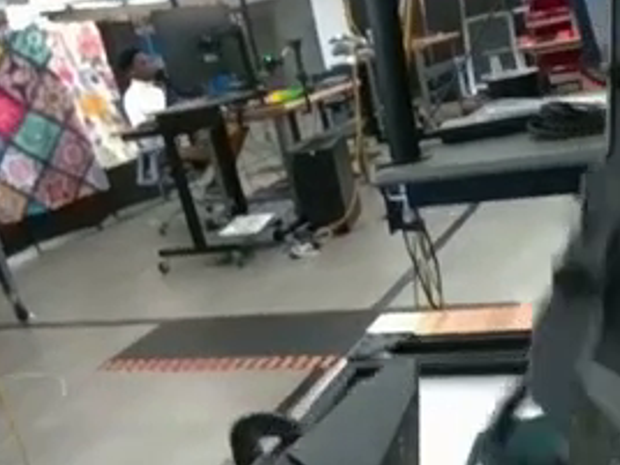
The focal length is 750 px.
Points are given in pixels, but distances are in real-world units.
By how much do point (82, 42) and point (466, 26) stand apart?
121.47 inches

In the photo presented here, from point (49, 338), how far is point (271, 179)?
212.2 cm

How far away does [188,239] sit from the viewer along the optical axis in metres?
5.177

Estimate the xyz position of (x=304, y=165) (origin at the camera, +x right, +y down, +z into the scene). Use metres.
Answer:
(-0.016, -0.392, 4.502)

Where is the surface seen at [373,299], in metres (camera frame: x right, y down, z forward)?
(0.303, 0.311, 3.464)

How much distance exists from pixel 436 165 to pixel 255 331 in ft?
7.989

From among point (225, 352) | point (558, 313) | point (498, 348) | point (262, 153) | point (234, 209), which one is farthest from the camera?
point (262, 153)

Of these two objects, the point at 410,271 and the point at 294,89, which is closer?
the point at 410,271

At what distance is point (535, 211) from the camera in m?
4.112

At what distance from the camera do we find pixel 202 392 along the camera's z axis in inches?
117.09

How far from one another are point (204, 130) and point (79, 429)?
233.2cm

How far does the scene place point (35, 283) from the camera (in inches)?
206.97

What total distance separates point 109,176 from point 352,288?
3.388 m

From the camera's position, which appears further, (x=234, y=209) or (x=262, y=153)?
(x=262, y=153)

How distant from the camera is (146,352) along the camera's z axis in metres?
3.528

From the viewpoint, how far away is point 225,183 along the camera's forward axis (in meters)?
4.865

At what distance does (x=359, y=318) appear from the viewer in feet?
10.769

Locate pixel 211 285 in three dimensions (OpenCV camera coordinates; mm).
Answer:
(-523, 298, 4271)

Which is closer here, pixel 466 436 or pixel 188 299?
pixel 466 436

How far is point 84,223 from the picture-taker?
6279 millimetres

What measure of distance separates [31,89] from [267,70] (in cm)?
202.5

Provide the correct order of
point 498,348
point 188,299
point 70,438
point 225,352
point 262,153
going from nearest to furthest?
point 498,348 → point 70,438 → point 225,352 → point 188,299 → point 262,153

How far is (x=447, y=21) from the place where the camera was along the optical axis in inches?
209.33
